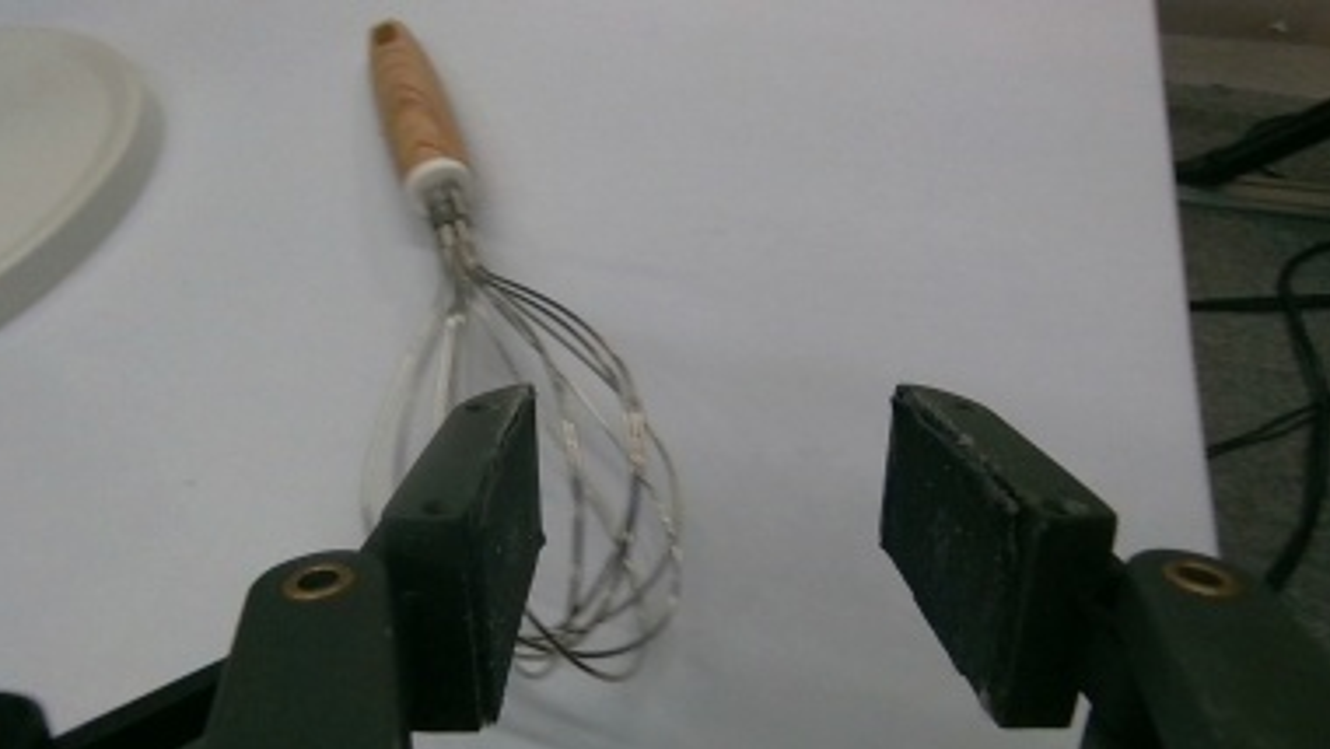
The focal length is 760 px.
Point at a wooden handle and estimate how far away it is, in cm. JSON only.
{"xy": [418, 117], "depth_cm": 23.0}
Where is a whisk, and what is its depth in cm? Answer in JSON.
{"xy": [617, 537], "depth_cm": 16.5}
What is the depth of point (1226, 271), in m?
1.13
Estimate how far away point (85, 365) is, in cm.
21.2
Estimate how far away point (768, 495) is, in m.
0.17
